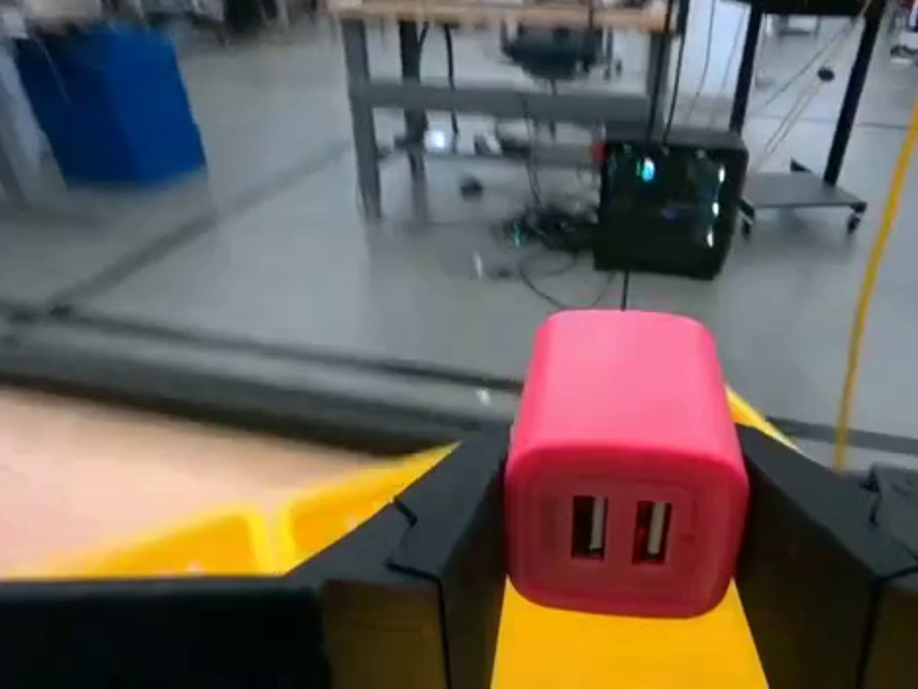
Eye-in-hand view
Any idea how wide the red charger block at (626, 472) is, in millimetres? About 30 mm
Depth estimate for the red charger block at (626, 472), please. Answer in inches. About 3.2 in
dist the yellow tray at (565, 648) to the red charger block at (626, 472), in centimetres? About 13.8 cm
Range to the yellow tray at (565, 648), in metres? About 0.194 m
